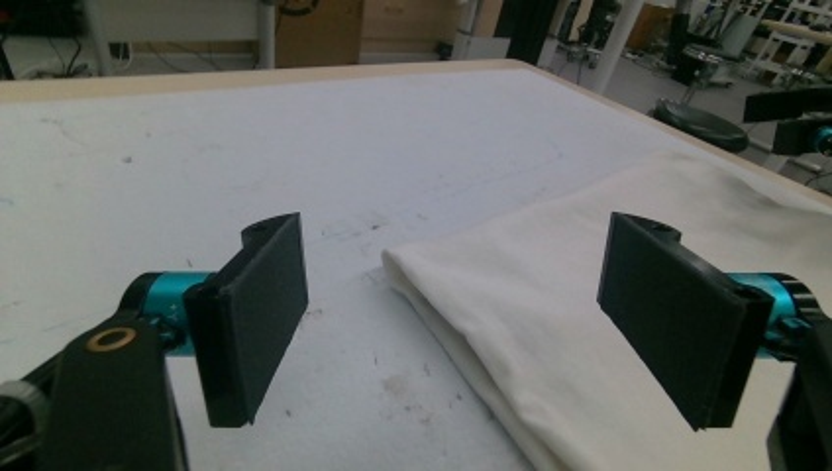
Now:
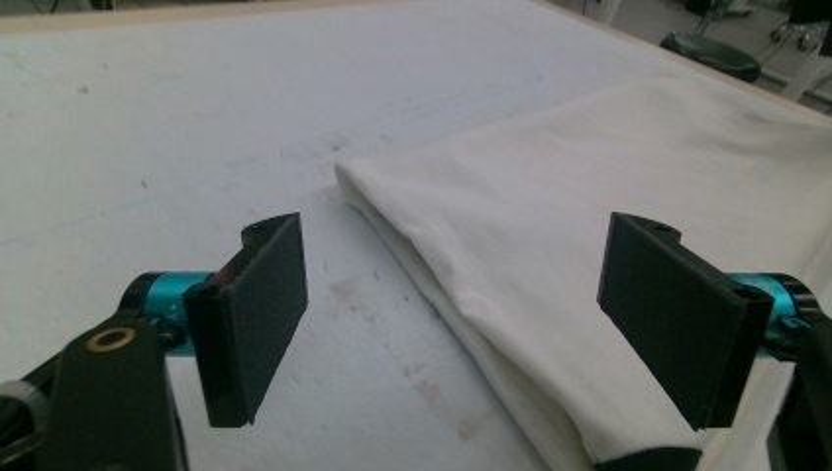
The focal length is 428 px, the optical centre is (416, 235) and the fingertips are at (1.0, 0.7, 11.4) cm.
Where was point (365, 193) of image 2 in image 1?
[415, 282]
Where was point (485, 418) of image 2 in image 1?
out of view
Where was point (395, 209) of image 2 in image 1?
[447, 302]
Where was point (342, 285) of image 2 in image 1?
[394, 381]
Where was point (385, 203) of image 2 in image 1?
[437, 294]
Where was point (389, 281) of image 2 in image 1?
[440, 377]
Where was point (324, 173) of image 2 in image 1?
[366, 254]
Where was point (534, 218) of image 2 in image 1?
[580, 311]
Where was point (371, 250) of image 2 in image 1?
[420, 341]
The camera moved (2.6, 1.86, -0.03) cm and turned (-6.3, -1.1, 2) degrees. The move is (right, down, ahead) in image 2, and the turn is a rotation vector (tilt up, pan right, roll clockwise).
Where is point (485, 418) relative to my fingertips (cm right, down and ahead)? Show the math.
In image 1: out of view, so can't triangulate
Depth by eye ≈ 14.0 cm
Right of the camera = (x - centre x) · depth / focal length = (485 - 416) · 14.0 / 428 = 2.3 cm
Down from the camera = (y - centre y) · depth / focal length = (418 - 235) · 14.0 / 428 = 6.0 cm
Offset = (right, down, depth) - fingertips = (2.3, 6.0, 14.0) - (1.0, 0.7, 11.4) = (1.3, 5.3, 2.6) cm
Between the fingers? no
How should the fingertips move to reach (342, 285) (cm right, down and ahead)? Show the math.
In image 1: (394, 381)
Lens distortion: small
With the camera's turn undone = (394, 381) rotated by (6.3, 1.1, -2) degrees = (407, 331)
Disparity in x = 407 - 342 = 65 px
Pixels from centre = 407 - 416 = -9 px
Depth = (focal length · move right - pixels from centre · move ahead) / disparity = (428 · 2.6 - (-9) · (-0.03)) / 65 = (1112.8 - 0.27) / 65 = 1112.53 / 65 = 17.1 cm
Right of the camera = (x - centre x) · depth / focal length = (342 - 416) · 17.1 / 428 = -3.0 cm
Down from the camera = (y - centre y) · depth / focal length = (285 - 235) · 17.1 / 428 = 2.0 cm
Offset = (right, down, depth) - fingertips = (-3.0, 2.0, 17.1) - (1.0, 0.7, 11.4) = (-4.0, 1.3, 5.7) cm
Between the fingers? no
